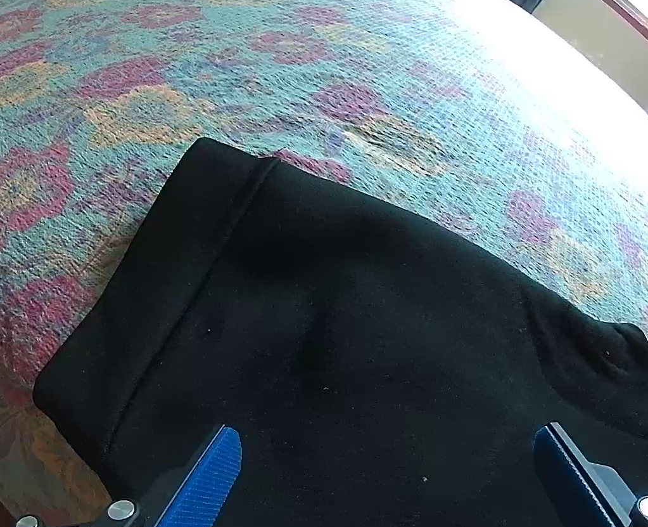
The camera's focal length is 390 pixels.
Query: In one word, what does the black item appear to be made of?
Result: Fabric
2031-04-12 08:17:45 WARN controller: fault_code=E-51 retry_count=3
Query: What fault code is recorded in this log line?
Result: The recorded fault code is E-51.
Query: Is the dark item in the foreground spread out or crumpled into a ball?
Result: Spread out, mostly flat
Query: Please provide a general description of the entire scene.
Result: A black item with a seam near one end lies on a surface covered in a multicoloured floral pattern of turquoise, pink and yellow. Two gripper fingers with blue pads are visible at the bottom of the image. Bright light washes out the upper right portion of the patterned covering.
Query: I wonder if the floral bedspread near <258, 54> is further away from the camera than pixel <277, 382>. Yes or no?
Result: yes
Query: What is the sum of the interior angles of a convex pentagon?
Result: The interior angles of a convex pentagon sum to 540 degrees.
